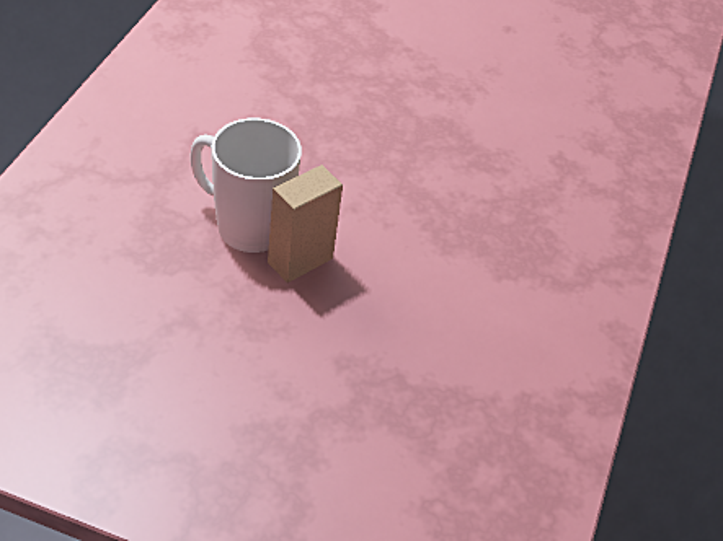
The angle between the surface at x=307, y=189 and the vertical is 89 degrees.
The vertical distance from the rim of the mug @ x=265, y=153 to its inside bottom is 0.100 meters.
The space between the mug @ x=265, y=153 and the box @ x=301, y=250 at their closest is 0.005 meters.
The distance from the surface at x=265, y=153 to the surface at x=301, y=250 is 0.103 meters.
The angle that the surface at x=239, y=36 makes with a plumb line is 90 degrees.
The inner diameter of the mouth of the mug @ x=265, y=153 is 0.073 meters.
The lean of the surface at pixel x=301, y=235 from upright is 0 degrees.
